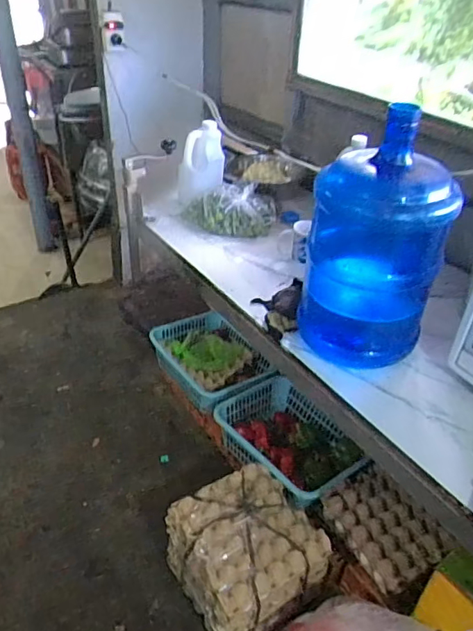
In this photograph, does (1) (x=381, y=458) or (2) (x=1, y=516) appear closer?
(1) (x=381, y=458)

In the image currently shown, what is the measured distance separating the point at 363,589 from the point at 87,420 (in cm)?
103.6

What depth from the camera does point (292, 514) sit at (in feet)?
4.15

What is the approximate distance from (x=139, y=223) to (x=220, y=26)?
0.71 meters

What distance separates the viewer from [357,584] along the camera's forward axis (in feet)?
4.15

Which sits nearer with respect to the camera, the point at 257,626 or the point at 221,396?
the point at 257,626

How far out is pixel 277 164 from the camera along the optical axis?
1631 mm

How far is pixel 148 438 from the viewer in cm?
173.7

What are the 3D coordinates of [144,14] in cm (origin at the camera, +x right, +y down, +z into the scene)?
(-32.2, -105.7, 176.9)

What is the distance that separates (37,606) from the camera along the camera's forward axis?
1337mm

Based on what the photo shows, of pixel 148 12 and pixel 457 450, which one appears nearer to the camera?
pixel 457 450

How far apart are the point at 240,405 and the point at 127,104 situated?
1.19 metres

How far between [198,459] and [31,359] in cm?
84.8

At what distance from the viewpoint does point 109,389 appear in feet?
6.18

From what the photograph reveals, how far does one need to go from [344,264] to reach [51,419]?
1233 mm

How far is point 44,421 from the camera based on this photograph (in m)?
1.78

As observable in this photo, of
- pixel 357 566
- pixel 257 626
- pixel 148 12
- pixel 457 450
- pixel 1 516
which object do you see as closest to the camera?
pixel 457 450

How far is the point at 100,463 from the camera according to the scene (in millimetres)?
1677

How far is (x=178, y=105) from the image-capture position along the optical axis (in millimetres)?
1794

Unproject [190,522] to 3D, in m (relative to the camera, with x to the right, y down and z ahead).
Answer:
(-0.108, 0.487, 1.201)

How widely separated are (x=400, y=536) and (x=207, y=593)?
0.49m

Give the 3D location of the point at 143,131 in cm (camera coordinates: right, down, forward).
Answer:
(-35.0, -69.2, 190.1)

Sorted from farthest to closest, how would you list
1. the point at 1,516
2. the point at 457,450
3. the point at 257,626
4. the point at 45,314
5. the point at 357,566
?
the point at 45,314
the point at 1,516
the point at 357,566
the point at 257,626
the point at 457,450
